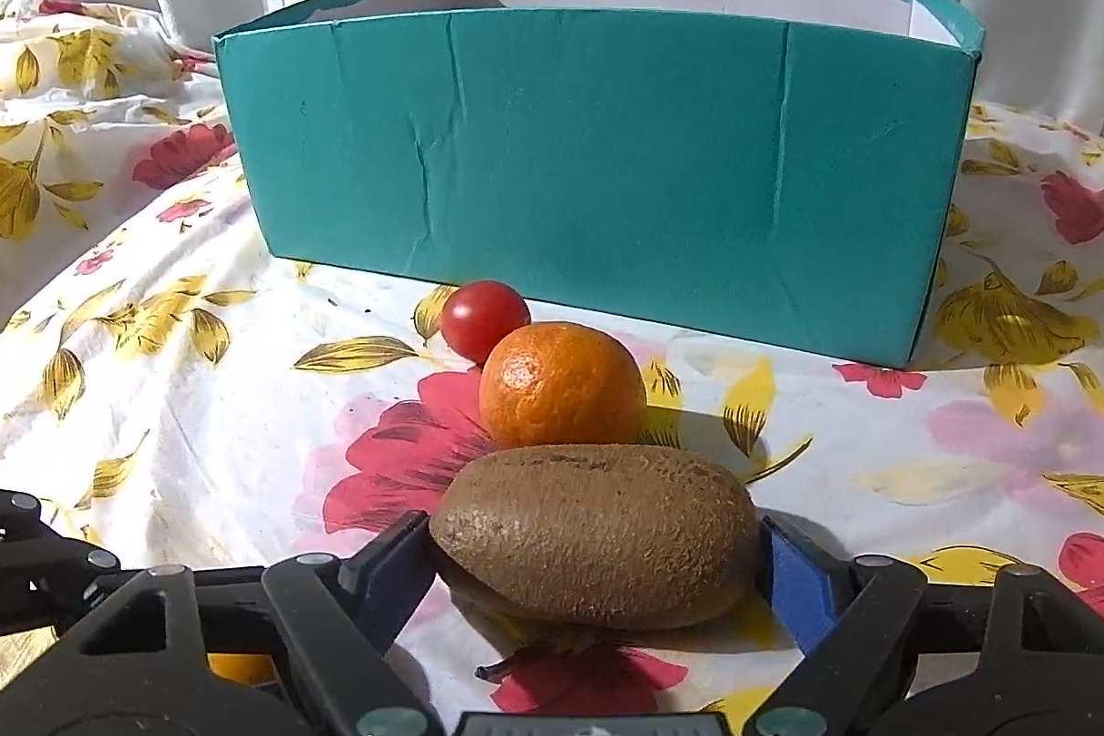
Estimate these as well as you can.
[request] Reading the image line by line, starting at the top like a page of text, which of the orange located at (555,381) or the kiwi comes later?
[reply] the kiwi
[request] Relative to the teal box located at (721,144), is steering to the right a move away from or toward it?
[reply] toward
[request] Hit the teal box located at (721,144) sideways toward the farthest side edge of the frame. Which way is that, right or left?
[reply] left
